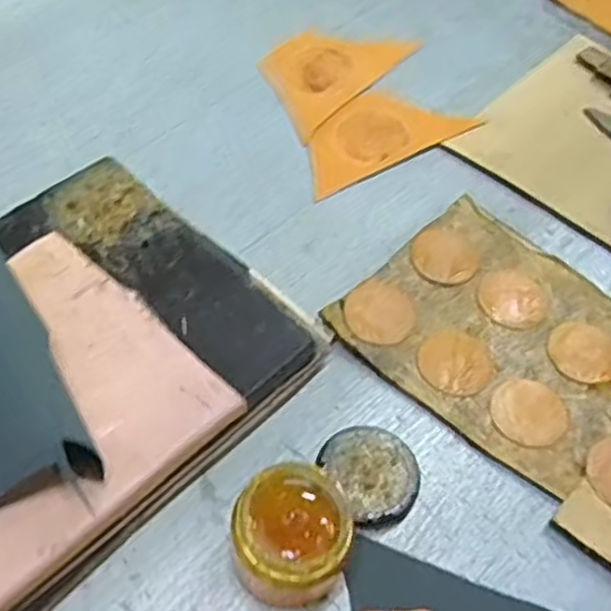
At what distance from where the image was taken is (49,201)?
0.47 meters

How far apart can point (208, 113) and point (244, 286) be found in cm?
21.1

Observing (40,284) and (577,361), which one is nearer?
(40,284)

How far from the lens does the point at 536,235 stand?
1.799 ft

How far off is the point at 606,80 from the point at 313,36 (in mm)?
244

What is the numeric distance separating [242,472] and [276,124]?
0.29m

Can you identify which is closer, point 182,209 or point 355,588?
point 355,588

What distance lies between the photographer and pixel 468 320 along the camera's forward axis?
0.49 m

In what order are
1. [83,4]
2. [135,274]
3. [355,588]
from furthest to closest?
[83,4], [135,274], [355,588]

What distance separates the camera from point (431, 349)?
47.1 cm

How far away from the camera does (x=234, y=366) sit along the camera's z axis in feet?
1.36

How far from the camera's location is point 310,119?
1.950 ft

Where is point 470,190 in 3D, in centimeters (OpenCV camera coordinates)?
(11.8, -8.2, 55.3)

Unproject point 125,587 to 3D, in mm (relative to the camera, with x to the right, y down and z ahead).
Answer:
(-96, 150, 376)

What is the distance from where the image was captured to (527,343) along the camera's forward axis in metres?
0.48

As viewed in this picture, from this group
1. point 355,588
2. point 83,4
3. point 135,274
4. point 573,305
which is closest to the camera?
point 355,588

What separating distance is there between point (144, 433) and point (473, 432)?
19.4cm

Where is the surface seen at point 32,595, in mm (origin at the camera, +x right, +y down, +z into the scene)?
(-134, 142, 344)

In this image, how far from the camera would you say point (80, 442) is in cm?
34.9

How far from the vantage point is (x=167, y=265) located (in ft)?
1.47

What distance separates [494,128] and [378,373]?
247mm

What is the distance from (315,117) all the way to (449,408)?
26.9 cm
